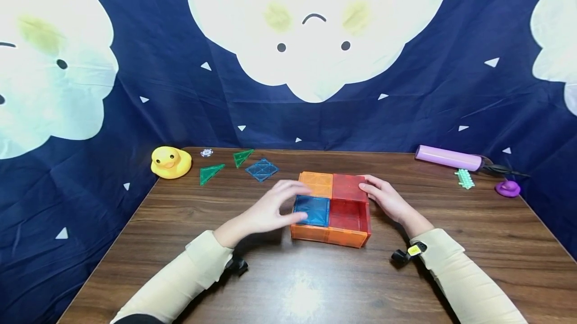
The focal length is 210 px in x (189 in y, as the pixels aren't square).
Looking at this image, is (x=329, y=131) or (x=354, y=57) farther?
(x=329, y=131)

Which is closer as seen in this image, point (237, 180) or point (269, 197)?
point (269, 197)

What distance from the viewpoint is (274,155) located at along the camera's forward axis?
2.295 ft

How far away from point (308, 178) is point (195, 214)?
1.007ft

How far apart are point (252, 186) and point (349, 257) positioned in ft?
1.039

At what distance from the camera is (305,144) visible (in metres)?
0.703

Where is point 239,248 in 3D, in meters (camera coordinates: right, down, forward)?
(-0.126, 0.216, 0.477)

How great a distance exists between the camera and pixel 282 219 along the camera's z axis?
0.396 meters

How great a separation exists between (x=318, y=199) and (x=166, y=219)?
38.4cm

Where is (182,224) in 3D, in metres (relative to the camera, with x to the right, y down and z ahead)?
(-0.276, 0.171, 0.517)

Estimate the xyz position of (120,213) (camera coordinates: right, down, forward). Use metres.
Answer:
(-0.445, 0.148, 0.536)

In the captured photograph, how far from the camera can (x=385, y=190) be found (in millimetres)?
482

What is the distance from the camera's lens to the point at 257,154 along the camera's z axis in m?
0.697

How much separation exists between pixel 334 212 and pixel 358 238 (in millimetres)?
121

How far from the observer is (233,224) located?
390 millimetres

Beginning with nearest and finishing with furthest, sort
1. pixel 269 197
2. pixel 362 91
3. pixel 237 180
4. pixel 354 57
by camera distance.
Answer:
pixel 269 197, pixel 354 57, pixel 362 91, pixel 237 180

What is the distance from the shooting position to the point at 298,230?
0.450 m

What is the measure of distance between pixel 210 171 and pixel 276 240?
0.313m

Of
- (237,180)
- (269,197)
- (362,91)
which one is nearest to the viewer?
(269,197)

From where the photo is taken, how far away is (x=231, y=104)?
0.571 metres

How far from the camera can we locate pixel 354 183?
496 millimetres

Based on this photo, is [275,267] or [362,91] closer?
[275,267]

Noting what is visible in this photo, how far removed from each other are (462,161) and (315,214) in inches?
19.14
